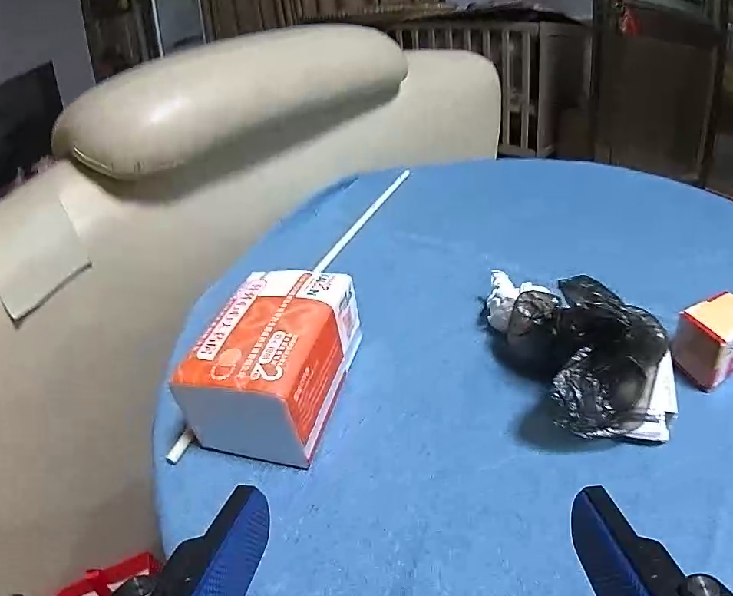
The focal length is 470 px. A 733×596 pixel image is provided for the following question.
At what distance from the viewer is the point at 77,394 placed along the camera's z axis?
1.531 ft

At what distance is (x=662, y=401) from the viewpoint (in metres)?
0.282

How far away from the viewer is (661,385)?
0.965ft

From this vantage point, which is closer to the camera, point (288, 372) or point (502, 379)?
point (288, 372)

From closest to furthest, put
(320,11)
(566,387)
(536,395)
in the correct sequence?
(566,387) < (536,395) < (320,11)

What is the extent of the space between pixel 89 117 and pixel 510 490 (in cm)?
55.2

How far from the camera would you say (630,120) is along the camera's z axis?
1.750 m

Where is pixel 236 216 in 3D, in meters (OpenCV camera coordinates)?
(-0.167, -0.106, 0.584)

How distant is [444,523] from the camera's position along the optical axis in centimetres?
25.3

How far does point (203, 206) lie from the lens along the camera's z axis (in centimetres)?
54.5

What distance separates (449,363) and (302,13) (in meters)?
3.626

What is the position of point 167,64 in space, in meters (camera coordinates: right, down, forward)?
(-0.250, -0.296, 0.498)

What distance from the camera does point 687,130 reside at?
188.9cm

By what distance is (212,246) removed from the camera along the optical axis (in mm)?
568

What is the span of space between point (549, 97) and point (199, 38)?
3322 millimetres

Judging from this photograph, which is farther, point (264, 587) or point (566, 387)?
point (566, 387)

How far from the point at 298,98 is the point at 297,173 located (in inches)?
4.35
